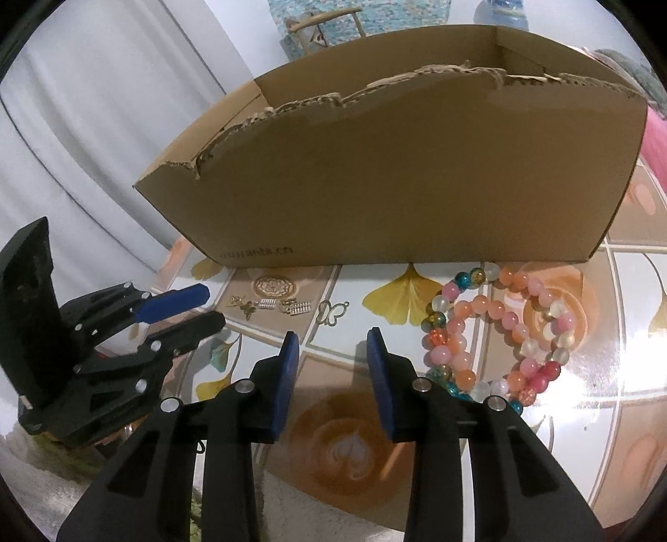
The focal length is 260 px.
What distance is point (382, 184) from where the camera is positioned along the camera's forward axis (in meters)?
0.103

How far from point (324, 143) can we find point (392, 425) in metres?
0.101

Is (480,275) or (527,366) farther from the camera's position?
(480,275)

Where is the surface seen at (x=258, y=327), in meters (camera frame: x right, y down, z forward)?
(-0.050, 0.036, 0.170)

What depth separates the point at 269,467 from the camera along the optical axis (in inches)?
4.40

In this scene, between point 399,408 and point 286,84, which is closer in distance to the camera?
point 399,408

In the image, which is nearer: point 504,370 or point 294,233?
point 504,370

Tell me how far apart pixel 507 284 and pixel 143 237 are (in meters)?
1.354

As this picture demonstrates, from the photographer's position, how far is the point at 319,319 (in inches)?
6.11

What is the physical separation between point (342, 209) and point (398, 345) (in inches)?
2.95

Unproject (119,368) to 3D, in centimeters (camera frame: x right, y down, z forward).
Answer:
(-11.2, 4.9, 9.5)

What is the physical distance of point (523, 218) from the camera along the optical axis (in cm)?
9.4

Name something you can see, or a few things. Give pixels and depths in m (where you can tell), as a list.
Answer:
- butterfly charm [332,312]: 0.155 m
- open cardboard box [396,179]: 0.099 m
- fluffy rug [300,505]

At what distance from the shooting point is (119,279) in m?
0.912

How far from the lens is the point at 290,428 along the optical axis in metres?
0.122

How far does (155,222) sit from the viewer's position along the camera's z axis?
104.8 cm

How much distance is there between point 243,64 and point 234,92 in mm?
1421

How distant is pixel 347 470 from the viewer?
0.326ft
